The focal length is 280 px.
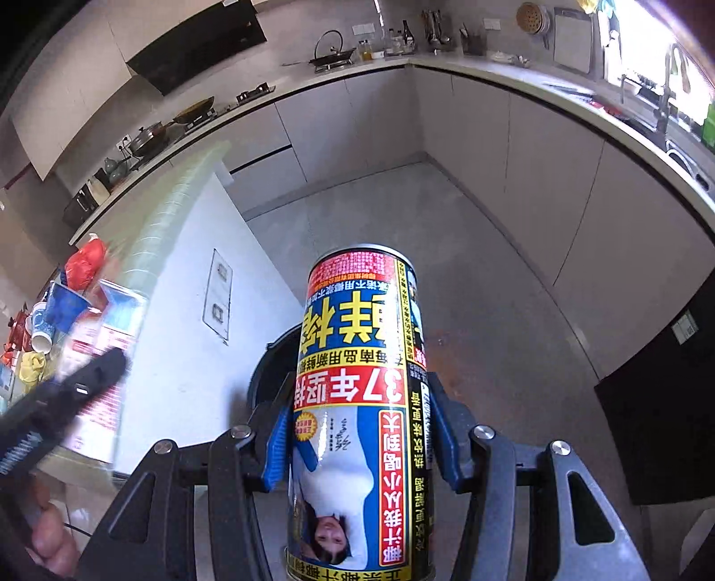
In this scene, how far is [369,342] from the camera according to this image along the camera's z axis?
90 millimetres

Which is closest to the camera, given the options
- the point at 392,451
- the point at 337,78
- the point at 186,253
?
the point at 392,451

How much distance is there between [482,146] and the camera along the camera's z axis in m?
1.000

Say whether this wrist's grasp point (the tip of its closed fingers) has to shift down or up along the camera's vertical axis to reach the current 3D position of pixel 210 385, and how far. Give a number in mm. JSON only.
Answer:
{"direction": "down", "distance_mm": 82}

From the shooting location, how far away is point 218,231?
1.760 feet

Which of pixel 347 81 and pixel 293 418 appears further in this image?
pixel 347 81

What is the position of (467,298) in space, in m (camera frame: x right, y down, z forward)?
(0.452, -0.037, 1.081)

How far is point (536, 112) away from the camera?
1.862 feet

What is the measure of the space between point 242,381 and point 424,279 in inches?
36.27

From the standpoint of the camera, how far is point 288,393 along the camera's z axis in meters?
0.096

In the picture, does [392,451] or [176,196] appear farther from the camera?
[176,196]

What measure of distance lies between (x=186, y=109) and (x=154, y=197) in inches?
63.42

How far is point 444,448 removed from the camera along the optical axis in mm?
73

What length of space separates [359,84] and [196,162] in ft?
4.207

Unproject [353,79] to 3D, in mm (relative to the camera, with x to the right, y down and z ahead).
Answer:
(-31, -1315, 1179)

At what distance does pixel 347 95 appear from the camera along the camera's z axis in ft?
4.141

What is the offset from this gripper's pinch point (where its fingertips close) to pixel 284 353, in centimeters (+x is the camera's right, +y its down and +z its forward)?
(-10.7, 3.0, 25.2)

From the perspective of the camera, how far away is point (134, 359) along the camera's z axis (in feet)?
0.748

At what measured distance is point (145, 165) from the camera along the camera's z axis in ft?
4.078

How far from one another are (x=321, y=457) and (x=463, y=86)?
4.477 feet

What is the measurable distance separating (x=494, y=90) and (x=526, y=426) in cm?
122.4

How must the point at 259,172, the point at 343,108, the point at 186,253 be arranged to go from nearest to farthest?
1. the point at 186,253
2. the point at 343,108
3. the point at 259,172

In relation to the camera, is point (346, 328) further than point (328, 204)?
No

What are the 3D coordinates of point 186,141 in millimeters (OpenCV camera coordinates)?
(-1056, -1020, 1200)

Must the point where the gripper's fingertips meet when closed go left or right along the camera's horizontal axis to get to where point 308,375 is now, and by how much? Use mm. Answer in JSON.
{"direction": "left", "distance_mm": 18}

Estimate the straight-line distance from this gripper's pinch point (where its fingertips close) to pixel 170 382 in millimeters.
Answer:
287

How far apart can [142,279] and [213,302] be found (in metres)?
0.203
